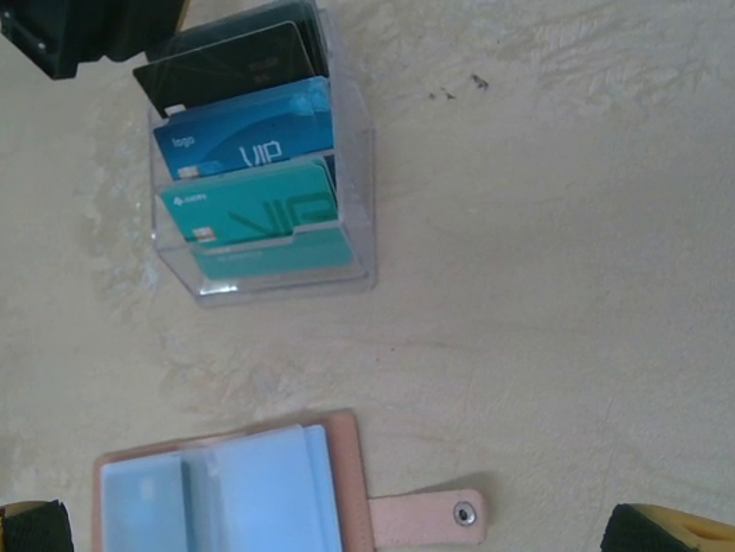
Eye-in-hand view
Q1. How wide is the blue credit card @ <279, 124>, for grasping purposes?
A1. about 1.3 inches

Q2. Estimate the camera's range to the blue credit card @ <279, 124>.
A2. about 10.1 inches

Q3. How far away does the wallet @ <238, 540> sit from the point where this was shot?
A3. about 10.6 inches

